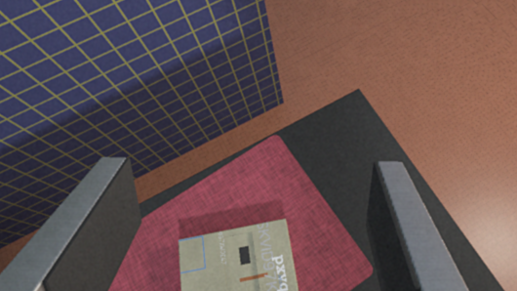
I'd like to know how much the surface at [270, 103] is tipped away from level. around 89°
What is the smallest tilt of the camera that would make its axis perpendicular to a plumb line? around 67°
